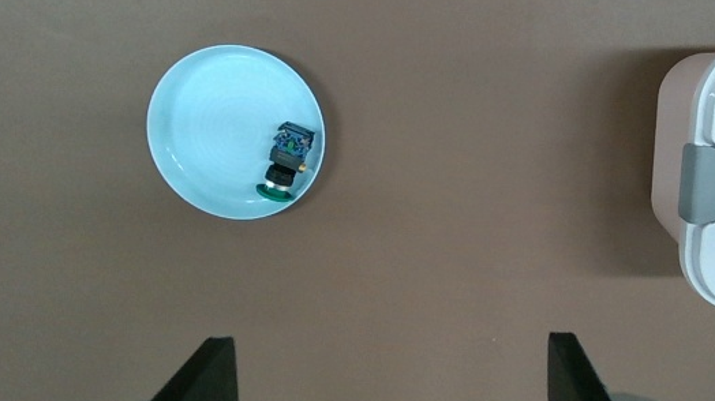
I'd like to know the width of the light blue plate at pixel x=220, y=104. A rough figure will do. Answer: 0.18 metres
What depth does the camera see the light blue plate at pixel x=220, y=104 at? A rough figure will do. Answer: 0.56 metres
